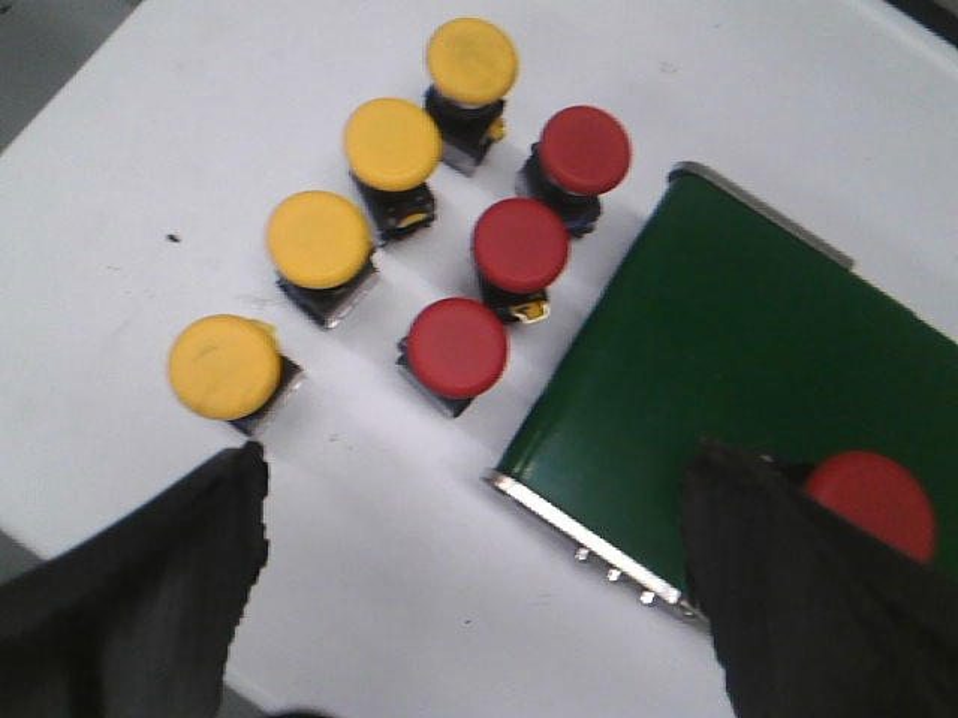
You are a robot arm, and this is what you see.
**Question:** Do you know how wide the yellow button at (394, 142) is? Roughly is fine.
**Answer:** That'd be about 4 cm.

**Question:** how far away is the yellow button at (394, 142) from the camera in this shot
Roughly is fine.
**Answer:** It's about 29 cm away.

